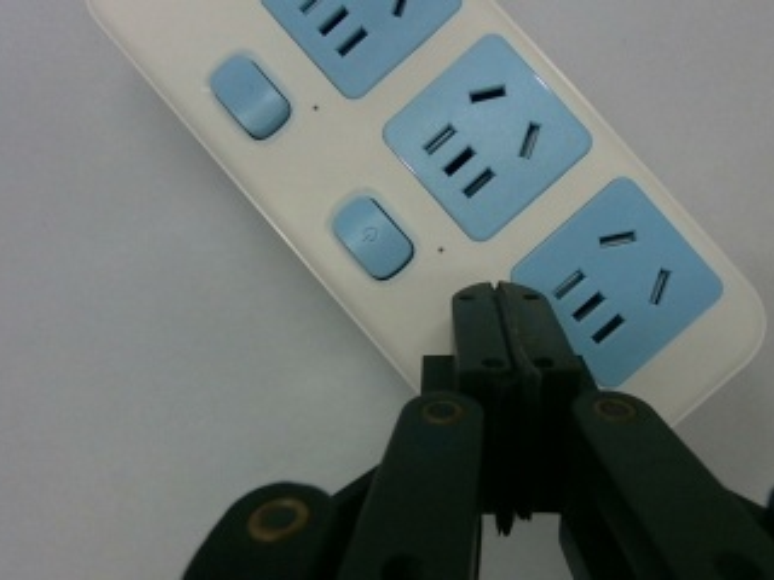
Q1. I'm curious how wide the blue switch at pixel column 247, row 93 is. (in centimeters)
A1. 1.1 cm

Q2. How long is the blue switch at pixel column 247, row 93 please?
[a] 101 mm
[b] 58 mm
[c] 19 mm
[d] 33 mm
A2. [c]

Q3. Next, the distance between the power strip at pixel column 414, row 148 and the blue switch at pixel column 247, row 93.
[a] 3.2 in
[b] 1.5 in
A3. [b]

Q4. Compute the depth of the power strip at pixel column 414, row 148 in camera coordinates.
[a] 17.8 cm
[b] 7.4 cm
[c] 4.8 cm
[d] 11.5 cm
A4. [d]

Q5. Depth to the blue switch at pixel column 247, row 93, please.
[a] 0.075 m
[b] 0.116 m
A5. [b]

